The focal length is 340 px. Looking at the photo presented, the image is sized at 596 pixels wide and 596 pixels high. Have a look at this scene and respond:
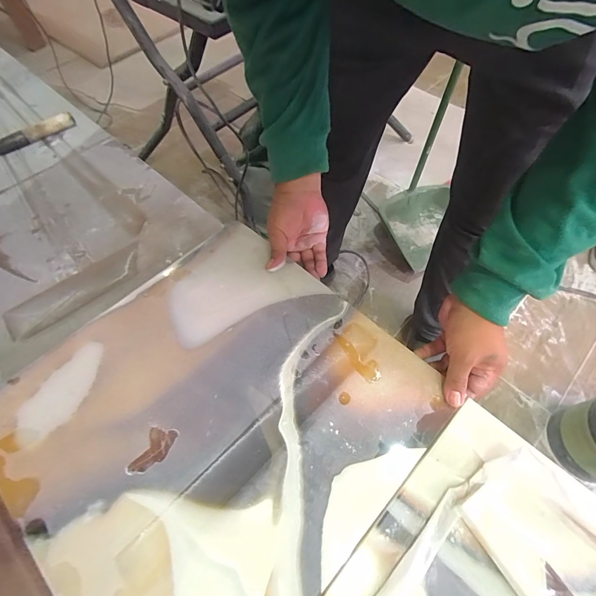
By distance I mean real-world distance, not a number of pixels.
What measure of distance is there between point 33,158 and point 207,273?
502 mm

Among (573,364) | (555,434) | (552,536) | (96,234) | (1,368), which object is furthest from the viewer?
(573,364)

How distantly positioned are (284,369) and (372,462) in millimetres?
143

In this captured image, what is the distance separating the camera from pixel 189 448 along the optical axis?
0.37 metres

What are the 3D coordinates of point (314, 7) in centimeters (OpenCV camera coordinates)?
(1.7, -30.1, 36.3)

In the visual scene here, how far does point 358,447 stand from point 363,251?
767mm

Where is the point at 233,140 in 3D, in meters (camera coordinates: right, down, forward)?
(-0.230, -0.562, 1.240)

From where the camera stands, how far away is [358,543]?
0.32m

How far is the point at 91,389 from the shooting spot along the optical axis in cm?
40.6

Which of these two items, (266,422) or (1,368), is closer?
(266,422)

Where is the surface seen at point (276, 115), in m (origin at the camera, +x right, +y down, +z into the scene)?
(-0.026, -0.219, 0.416)

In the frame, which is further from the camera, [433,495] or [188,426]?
[188,426]

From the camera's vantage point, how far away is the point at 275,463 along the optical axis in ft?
1.17

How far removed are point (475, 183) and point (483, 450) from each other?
400 millimetres

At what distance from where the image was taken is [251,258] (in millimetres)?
499

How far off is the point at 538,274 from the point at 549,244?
3.0cm

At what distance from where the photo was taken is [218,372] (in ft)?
1.34

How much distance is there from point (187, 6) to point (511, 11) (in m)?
0.62

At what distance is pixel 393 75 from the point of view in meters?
0.54

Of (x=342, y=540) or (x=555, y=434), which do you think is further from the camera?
(x=555, y=434)

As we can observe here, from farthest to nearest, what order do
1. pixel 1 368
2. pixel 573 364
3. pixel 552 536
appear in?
pixel 573 364, pixel 1 368, pixel 552 536

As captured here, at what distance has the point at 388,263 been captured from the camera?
1032 millimetres

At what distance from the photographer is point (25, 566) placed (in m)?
0.30
